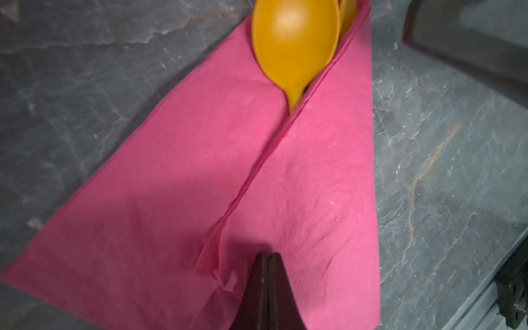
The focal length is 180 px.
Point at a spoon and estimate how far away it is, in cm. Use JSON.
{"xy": [294, 26], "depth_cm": 8.3}
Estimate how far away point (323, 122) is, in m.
0.10
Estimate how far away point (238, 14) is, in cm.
8.8
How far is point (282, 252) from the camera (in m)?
0.10
